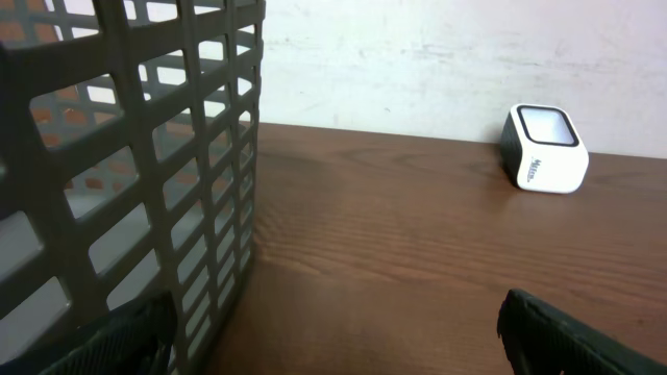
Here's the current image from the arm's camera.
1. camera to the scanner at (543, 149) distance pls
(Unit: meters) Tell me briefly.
Measured from the camera, the scanner at (543, 149) is 0.438 m away.
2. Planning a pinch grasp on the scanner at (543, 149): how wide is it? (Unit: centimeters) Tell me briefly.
In reality, the scanner at (543, 149) is 11.7 cm wide.
